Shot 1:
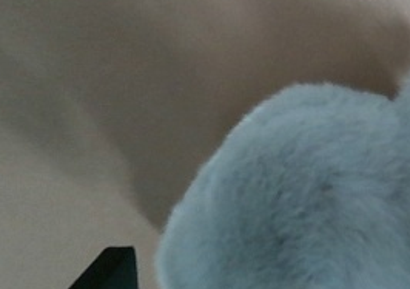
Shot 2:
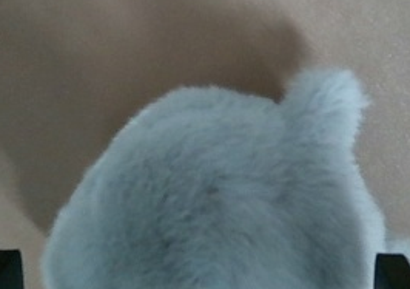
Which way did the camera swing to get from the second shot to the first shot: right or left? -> left
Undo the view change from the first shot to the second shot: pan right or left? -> left
